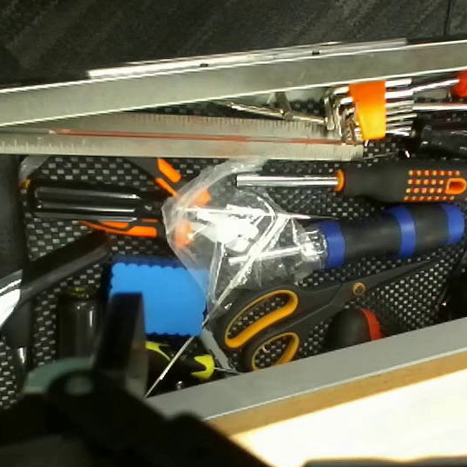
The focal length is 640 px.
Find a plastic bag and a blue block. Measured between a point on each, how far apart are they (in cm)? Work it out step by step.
Plastic bag: at (233, 237), depth ≈ 42.5 cm
Blue block: at (152, 276), depth ≈ 41.1 cm
Gap across the image ≈ 5.9 cm
Depth gap = 42.5 - 41.1 = 1.4 cm
Total distance = sqrt(gap across the image^2 + depth gap^2) = sqrt(5.9^2 + 1.4^2) = 6.1 cm
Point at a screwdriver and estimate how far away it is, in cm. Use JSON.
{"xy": [395, 180], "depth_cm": 45.5}
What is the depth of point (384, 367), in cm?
44.4
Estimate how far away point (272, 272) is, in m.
0.45
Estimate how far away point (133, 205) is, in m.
0.40
